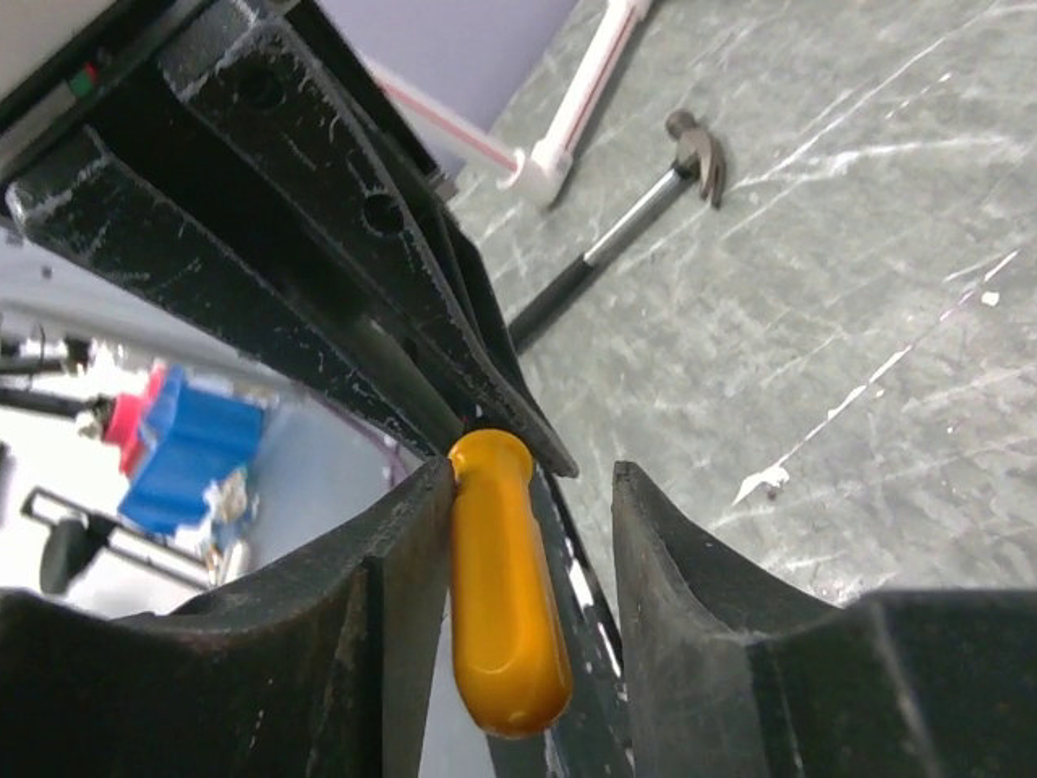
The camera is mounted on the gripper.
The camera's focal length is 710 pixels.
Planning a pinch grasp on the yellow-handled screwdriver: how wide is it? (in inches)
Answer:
0.6 in
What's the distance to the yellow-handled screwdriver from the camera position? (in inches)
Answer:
3.8 in
